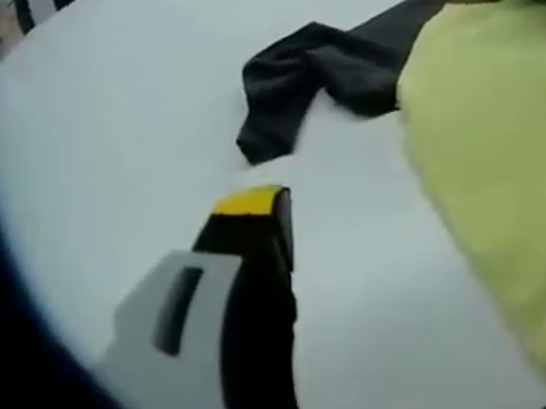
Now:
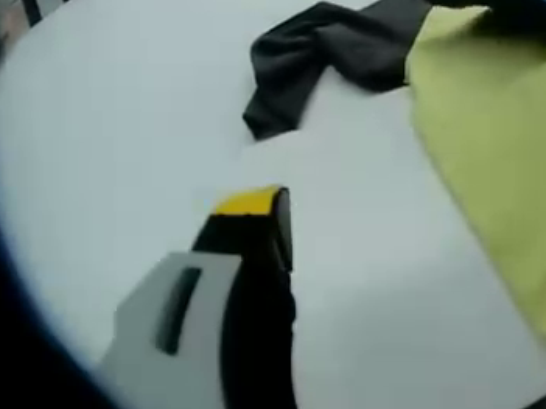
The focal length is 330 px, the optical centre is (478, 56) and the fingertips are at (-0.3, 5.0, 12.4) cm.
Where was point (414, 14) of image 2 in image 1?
[406, 33]
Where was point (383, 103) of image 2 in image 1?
[375, 127]
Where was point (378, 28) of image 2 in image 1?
[370, 50]
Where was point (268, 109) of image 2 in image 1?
[261, 134]
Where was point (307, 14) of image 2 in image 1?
[297, 36]
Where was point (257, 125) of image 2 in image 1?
[251, 150]
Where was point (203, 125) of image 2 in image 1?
[196, 148]
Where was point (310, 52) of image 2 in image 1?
[301, 74]
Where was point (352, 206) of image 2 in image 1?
[347, 230]
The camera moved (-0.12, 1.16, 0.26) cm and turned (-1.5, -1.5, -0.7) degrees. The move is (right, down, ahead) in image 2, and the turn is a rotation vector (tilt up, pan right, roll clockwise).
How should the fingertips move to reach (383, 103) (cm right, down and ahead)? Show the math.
Match in image 1: (375, 127)
Lens distortion: too large to triangulate
Depth by eye ≈ 25.1 cm
Right of the camera ≈ -7.5 cm
Down from the camera ≈ 3.7 cm
Offset = (right, down, depth) − fingertips = (-7.5, 3.7, 25.1) − (-0.3, 5.0, 12.4) = (-7.2, -1.3, 12.7) cm
Between the fingers? no
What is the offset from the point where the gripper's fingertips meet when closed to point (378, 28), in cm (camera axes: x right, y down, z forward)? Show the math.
Match in image 1: (370, 50)
Lens distortion: small
Without the rotation = (370, 50) rotated by (1.5, 1.5, 0.7) degrees = (380, 40)
Shift in y = 40 − 28 = 12 px
Pixels from centre = 40 − 56 = -16 px
Depth = (focal length × move down − pixels from centre × move ahead) ÷ shift = (330 × 1.16 − (-16) × 0.26) ÷ 12 = (382.8 − (-4.16)) ÷ 12 = 386.96 ÷ 12 = 32.2 cm
Right of the camera ≈ -10.1 cm
Down from the camera ≈ -2.8 cm
Offset = (right, down, depth) − fingertips = (-10.1, -2.8, 32.2) − (-0.3, 5.0, 12.4) = (-9.8, -7.8, 19.8) cm
Between the fingers? no
